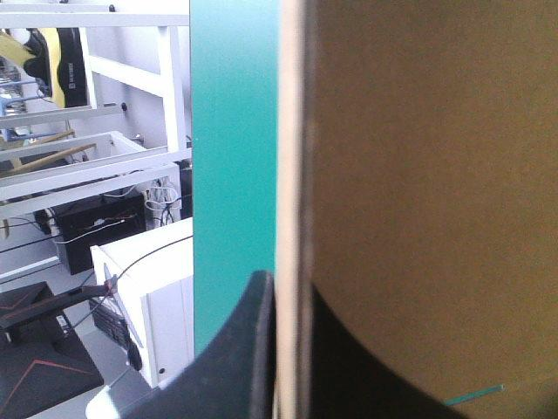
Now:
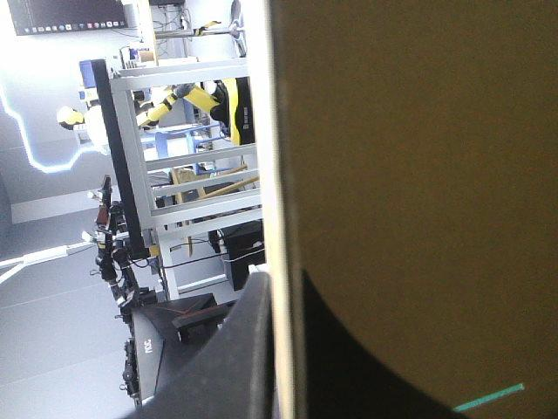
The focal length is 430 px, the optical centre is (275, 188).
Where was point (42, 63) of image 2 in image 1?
out of view
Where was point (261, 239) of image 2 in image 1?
[101, 215]
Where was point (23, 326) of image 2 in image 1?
out of view
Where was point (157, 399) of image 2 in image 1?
on the gripper
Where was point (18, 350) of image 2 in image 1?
out of view
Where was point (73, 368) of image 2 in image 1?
out of view
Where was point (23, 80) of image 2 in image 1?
out of view
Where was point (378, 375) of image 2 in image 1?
on the gripper
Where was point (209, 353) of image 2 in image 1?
on the gripper
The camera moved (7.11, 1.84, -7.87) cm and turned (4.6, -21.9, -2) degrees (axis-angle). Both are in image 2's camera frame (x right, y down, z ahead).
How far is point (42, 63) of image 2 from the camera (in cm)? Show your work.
Same point in image 1: out of view, so can't triangulate
Estimated depth ≈ 338.7 cm
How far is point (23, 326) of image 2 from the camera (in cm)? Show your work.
Same point in image 1: out of view, so can't triangulate
Estimated depth ≈ 273.4 cm
